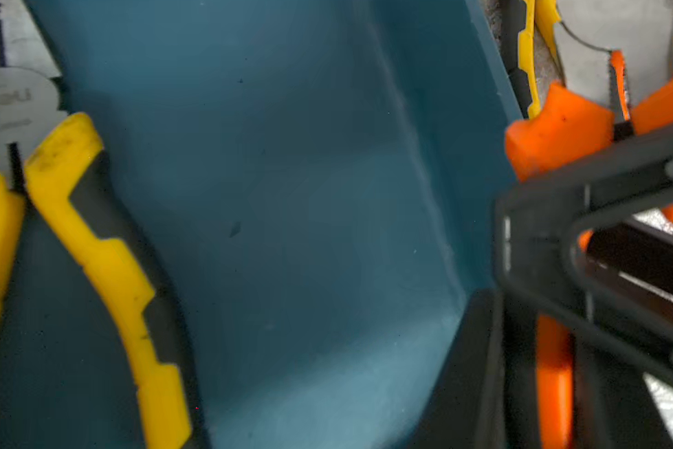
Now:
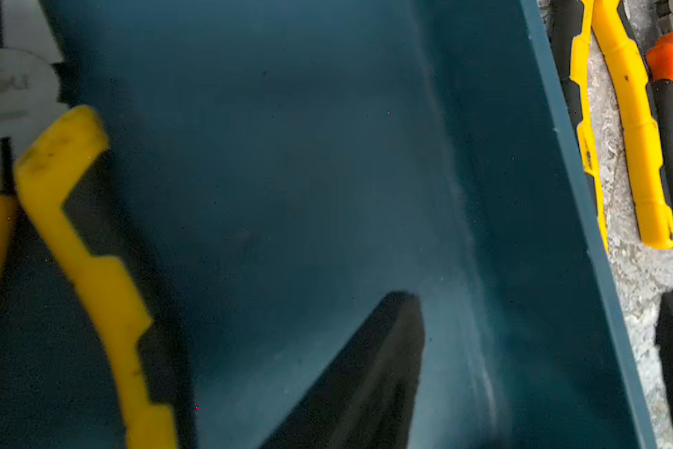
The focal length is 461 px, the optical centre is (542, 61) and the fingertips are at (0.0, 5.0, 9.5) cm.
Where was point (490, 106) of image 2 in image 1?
[445, 92]
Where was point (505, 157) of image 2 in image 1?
[461, 133]
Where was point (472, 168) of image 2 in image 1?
[437, 154]
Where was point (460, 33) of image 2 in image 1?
[414, 36]
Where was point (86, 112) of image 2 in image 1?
[84, 118]
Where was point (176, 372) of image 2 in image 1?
[179, 335]
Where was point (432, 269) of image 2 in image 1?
[405, 243]
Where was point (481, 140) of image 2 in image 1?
[440, 124]
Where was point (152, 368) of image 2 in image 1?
[157, 332]
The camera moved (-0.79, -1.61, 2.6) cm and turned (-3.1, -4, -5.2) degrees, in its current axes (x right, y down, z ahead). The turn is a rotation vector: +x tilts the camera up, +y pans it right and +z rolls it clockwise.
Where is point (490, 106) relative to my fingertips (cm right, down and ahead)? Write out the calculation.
In image 1: (445, 92)
Lens distortion: small
With the camera's turn undone = (445, 92) rotated by (3.1, 4, 5.2) degrees = (477, 59)
Parallax in y = 59 - 106 = -47 px
Pixels from centre = 59 - 61 = -2 px
Depth = (focal length · move down - pixels from centre · move ahead) / parallax = (461 · (-1.61) - (-2) · 2.6) / (-47) = (-742.21 - (-5.2)) / (-47) = -737.01 / (-47) = 15.7 cm
Right of the camera = (x - centre x) · depth / focal length = (490 - 542) · 15.7 / 461 = -1.8 cm
Down from the camera = (y - centre y) · depth / focal length = (106 - 61) · 15.7 / 461 = 1.5 cm
Offset = (right, down, depth) - fingertips = (-1.8, 1.5, 15.7) - (0.0, 5.0, 9.5) = (-1.8, -3.5, 6.2) cm
Is that point where the fingertips would close? no
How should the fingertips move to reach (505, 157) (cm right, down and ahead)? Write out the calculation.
In image 1: (461, 133)
Lens distortion: small
With the camera's turn undone = (461, 133) rotated by (3.1, 4, 5.2) degrees = (489, 101)
Parallax in y = 101 - 157 = -56 px
Pixels from centre = 101 - 61 = 40 px
Depth = (focal length · move down - pixels from centre · move ahead) / parallax = (461 · (-1.61) - 40 · 2.6) / (-56) = (-742.21 - 104) / (-56) = -846.21 / (-56) = 15.1 cm
Right of the camera = (x - centre x) · depth / focal length = (505 - 542) · 15.1 / 461 = -1.2 cm
Down from the camera = (y - centre y) · depth / focal length = (157 - 61) · 15.1 / 461 = 3.1 cm
Offset = (right, down, depth) - fingertips = (-1.2, 3.1, 15.1) - (0.0, 5.0, 9.5) = (-1.2, -1.9, 5.6) cm
Is that point where the fingertips would close? no
